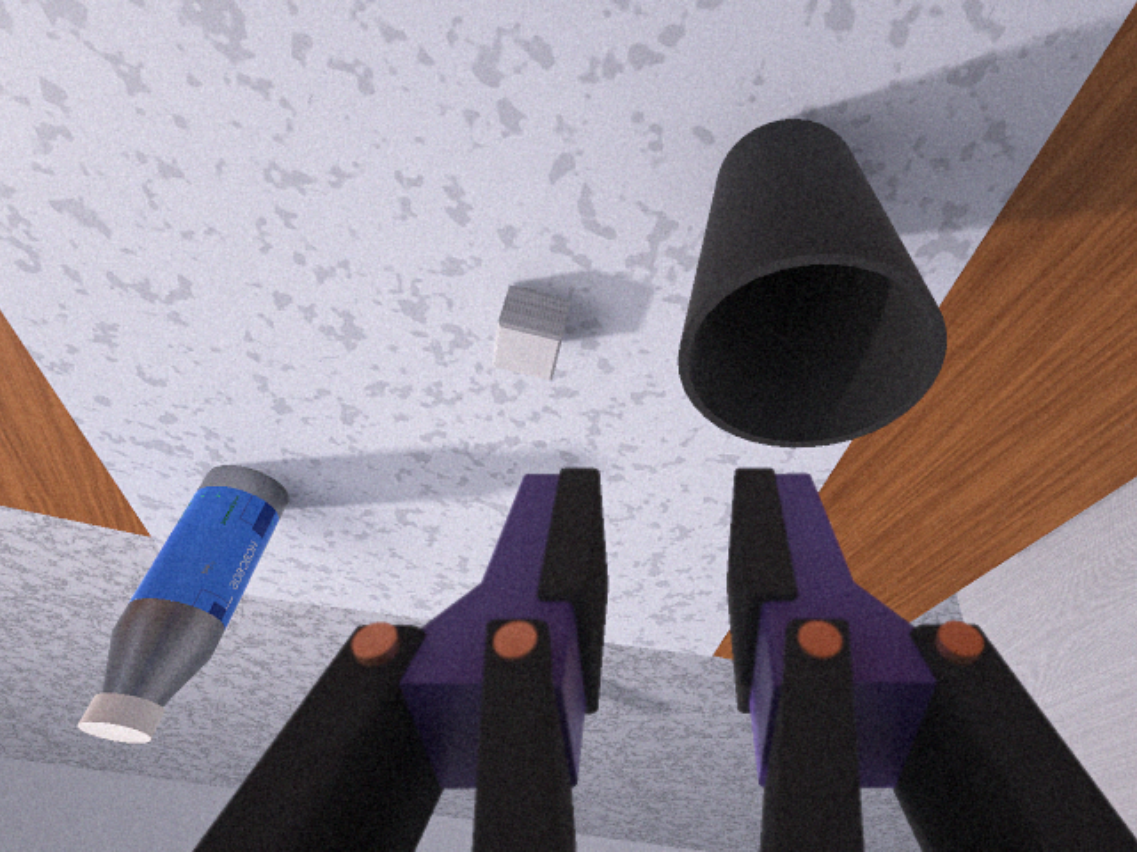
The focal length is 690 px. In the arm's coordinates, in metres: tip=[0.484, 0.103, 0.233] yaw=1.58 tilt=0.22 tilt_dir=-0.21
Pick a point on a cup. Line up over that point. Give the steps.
Cup: at (809, 320)
Spot straight below the gripper: (691, 67)
Error right in the image: about 0.043 m
Error up in the image: about -0.067 m
Image right, in the arm's axes = (cos(yaw), sin(yaw)) = (cos(1.58), sin(1.58)) = (-0.009, 1.000)
Image up, in the arm's axes = (-sin(yaw), cos(yaw)) = (-1.000, -0.009)
Move = error right * image right + error up * image up = 0.043 * (-0.009, 1.000) + (-0.067) * (-1.000, -0.009) = (0.067, 0.044) m
Goal = tip + move = (0.484, 0.103) + (0.067, 0.044) = (0.551, 0.147) m
Length of the move = sqrt(0.067^2 + 0.044^2) = 0.080 m
Lined up already (within 0.02 m)? 0.080 >= 0.02, so no
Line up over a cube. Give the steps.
Cube: at (530, 332)
Spot straight below the gripper: (691, 67)
Error right in the image: about -0.063 m
Error up in the image: about -0.092 m
Image right, in the arm's axes = (cos(yaw), sin(yaw)) = (cos(1.58), sin(1.58)) = (-0.009, 1.000)
Image up, in the arm's axes = (-sin(yaw), cos(yaw)) = (-1.000, -0.009)
Move = error right * image right + error up * image up = -0.063 * (-0.009, 1.000) + (-0.092) * (-1.000, -0.009) = (0.093, -0.062) m
Goal = tip + move = (0.484, 0.103) + (0.093, -0.062) = (0.577, 0.041) m
Length of the move = sqrt(0.093^2 + (-0.062)^2) = 0.112 m
Lined up already (within 0.02 m)? 0.112 >= 0.02, so no
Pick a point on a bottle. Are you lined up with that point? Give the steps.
Bottle: at (185, 600)
Spot straight below the gripper: (691, 67)
Error right in the image: about -0.248 m
Error up in the image: about -0.226 m
Image right, in the arm's axes = (cos(yaw), sin(yaw)) = (cos(1.58), sin(1.58)) = (-0.009, 1.000)
Image up, in the arm's axes = (-sin(yaw), cos(yaw)) = (-1.000, -0.009)
Move = error right * image right + error up * image up = -0.248 * (-0.009, 1.000) + (-0.226) * (-1.000, -0.009) = (0.228, -0.246) m
Goal = tip + move = (0.484, 0.103) + (0.228, -0.246) = (0.712, -0.143) m
Length of the move = sqrt(0.228^2 + (-0.246)^2) = 0.335 m
Lined up (within 0.02 m)? 0.335 >= 0.02, so no
